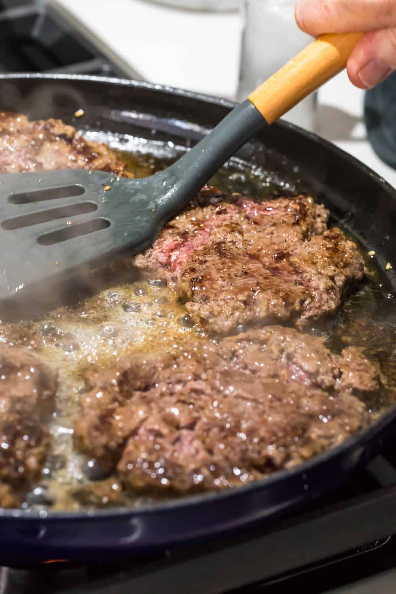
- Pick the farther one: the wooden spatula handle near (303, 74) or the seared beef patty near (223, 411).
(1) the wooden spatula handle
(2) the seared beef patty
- 1
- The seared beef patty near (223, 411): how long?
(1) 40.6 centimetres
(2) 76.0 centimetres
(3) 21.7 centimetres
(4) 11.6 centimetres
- 4
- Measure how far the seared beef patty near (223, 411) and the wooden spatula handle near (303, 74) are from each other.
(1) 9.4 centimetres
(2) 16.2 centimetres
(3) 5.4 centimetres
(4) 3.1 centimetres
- 2
